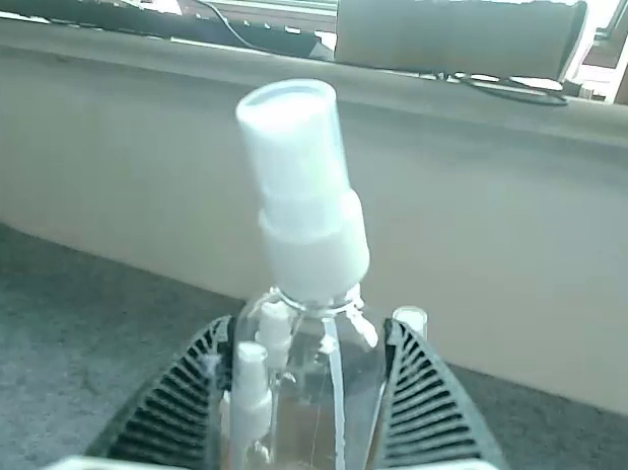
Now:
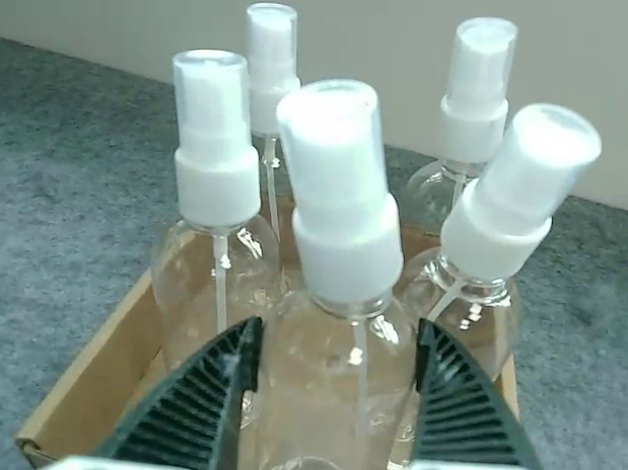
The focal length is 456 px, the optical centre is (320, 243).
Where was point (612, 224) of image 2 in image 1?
[552, 411]
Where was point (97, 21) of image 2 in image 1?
[139, 237]
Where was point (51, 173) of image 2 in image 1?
[94, 368]
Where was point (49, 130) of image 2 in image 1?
[93, 328]
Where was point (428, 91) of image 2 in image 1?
[395, 298]
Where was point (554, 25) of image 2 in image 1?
[481, 258]
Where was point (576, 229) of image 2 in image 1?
[521, 415]
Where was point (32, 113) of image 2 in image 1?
[81, 313]
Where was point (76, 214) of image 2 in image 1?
[113, 404]
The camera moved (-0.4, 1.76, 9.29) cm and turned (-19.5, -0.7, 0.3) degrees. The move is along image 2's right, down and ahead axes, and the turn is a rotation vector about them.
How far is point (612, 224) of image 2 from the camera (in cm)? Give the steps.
Match in image 1: (552, 411)
Lens distortion: small
Corrected for the turn = (552, 411) rotated by (19.5, 0.7, -0.3) degrees = (545, 248)
Shift in x = 545 - 612 = -67 px
Pixels from centre = 545 - 320 = 225 px
Depth = (focal length * move right - pixels from centre * move ahead) / shift = (456 * (-0.4) - 225 * 9.29) / (-67) = (-182.4 - 2090.25) / (-67) = -2272.65 / (-67) = 33.9 cm
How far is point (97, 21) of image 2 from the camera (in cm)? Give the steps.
Match in image 1: (139, 237)
Lens distortion: small
Corrected for the turn = (139, 237) rotated by (19.5, 0.7, -0.3) degrees = (133, 76)
Shift in y = 76 - 21 = 55 px
Pixels from centre = 76 - 243 = -167 px
Depth = (focal length * move down - pixels from centre * move ahead) / shift = (456 * 1.76 - (-167) * 9.29) / 55 = (802.56 - (-1551.43)) / 55 = 2353.99 / 55 = 42.8 cm
